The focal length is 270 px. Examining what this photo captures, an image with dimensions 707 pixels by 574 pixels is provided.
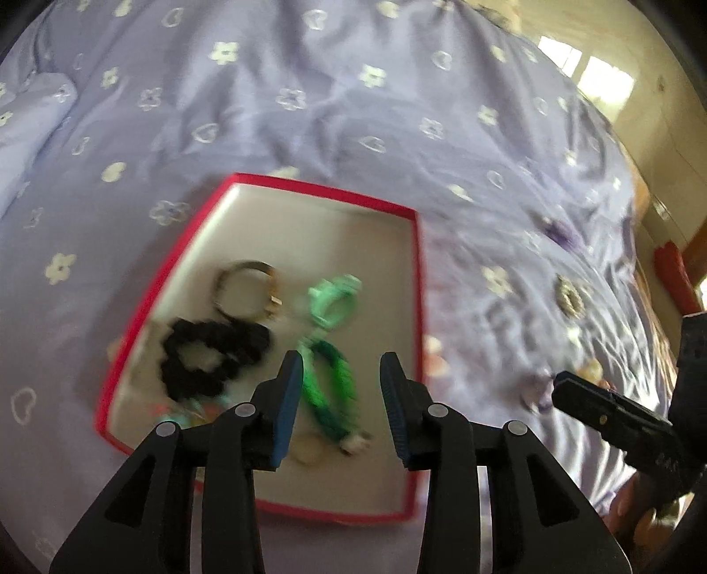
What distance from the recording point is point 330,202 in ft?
0.955

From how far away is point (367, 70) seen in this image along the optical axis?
337mm

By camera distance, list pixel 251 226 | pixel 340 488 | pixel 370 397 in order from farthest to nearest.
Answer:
pixel 251 226, pixel 370 397, pixel 340 488

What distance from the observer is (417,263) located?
246mm

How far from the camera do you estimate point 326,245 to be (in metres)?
0.265

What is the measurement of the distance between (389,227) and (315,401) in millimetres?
202

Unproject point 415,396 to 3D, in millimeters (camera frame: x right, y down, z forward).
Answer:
(25, 36, 85)

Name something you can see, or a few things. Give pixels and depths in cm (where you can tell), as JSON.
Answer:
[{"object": "red-rimmed box", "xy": [416, 283], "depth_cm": 24.0}, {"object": "green braided bracelet", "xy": [329, 389]}, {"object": "black scrunchie", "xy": [208, 358], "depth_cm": 17.8}, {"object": "gold watch", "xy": [248, 292], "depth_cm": 22.1}, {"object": "mint hair tie", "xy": [334, 300]}]

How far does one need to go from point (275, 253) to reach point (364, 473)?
200mm

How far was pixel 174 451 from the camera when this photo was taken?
5.5cm

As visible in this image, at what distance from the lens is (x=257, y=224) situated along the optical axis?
265 millimetres

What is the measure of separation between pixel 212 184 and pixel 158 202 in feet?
0.222

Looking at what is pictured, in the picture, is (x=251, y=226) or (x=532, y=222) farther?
(x=532, y=222)

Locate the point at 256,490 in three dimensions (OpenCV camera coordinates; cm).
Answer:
(-5.5, 12.8, 13.4)

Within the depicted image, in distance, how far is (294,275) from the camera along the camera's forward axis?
9.43 inches

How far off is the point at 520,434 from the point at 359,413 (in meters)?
0.134

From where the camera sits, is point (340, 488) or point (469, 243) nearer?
point (340, 488)

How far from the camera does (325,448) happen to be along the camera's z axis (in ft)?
0.525
